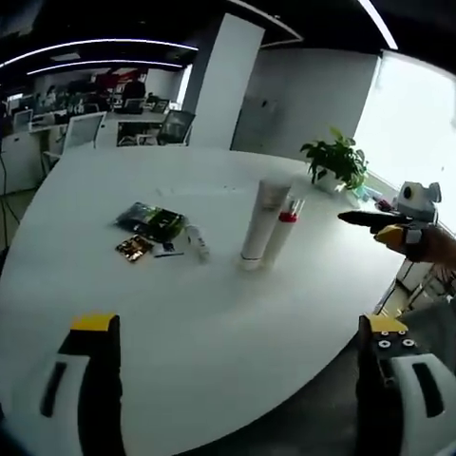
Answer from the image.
camera frame: the location of the potted plant at 337,159 relative to the white tube at 272,194, as left/right, up/down, forward/back distances? (in m) Right: 0.466 meters / up: 0.316 meters / forward: 0.629 meters.
Is the white tube too wide for the fingers, given they open to 0.026 meters? (yes/no) Yes.
